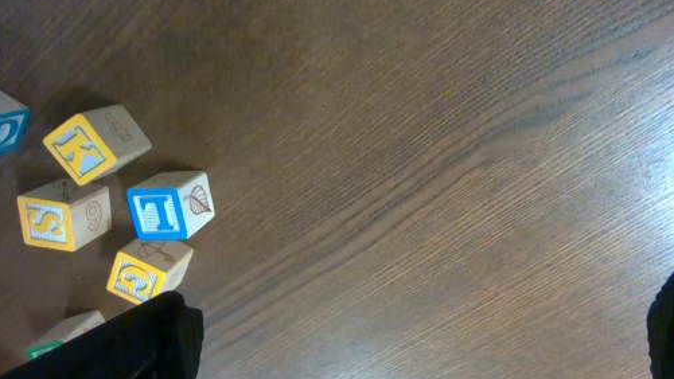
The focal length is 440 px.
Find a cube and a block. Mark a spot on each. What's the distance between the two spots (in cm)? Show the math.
Cube: at (171, 206), depth ≈ 23.2 cm
Block: at (97, 141), depth ≈ 22.5 cm
Offset across the image ≈ 4.9 cm
Depth offset = 23.2 − 22.5 = 0.7 cm
Total distance = √(offset across the image² + depth offset²) = √(4.9² + 0.7²) = 4.9 cm
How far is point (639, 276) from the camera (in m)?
0.257
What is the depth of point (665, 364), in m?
0.088
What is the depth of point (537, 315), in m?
0.269
